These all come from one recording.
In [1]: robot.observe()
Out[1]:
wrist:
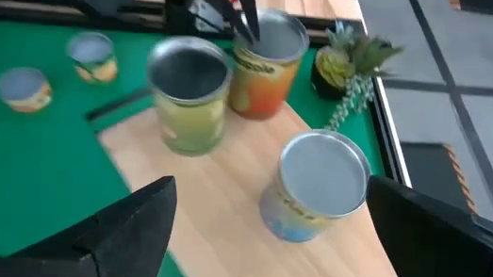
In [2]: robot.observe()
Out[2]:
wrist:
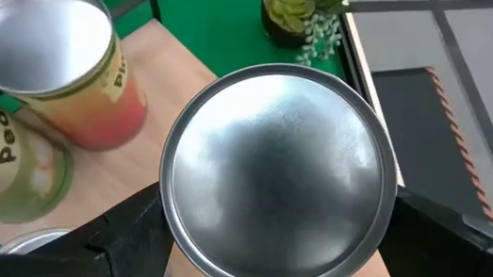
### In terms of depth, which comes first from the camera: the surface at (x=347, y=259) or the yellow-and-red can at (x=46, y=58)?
surface at (x=347, y=259)

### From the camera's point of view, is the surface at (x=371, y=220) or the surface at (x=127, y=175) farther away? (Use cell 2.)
surface at (x=127, y=175)

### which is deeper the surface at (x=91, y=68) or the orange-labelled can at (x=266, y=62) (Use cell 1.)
surface at (x=91, y=68)

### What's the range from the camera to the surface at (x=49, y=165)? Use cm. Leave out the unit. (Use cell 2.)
19.8

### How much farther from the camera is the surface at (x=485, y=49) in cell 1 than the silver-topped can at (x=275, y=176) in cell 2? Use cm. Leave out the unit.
194.4

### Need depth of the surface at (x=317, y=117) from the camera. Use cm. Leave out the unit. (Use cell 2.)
8.9

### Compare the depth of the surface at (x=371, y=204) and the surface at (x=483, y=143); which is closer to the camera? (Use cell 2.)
surface at (x=371, y=204)

